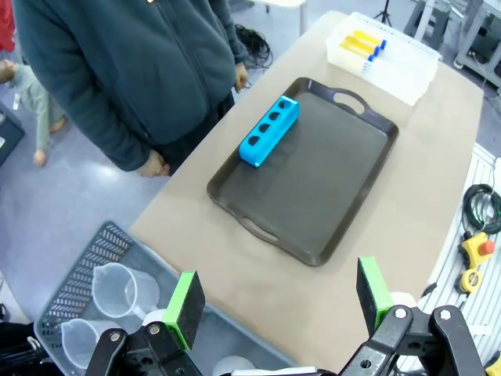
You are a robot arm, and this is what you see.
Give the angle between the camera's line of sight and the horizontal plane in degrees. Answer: 67
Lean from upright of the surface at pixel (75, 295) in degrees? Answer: 2
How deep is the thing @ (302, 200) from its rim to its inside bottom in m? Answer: 0.023
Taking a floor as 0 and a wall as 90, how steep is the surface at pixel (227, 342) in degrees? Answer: 1
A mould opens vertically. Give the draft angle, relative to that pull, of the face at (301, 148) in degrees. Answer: 89
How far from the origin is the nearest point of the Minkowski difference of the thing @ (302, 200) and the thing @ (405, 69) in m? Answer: 0.055
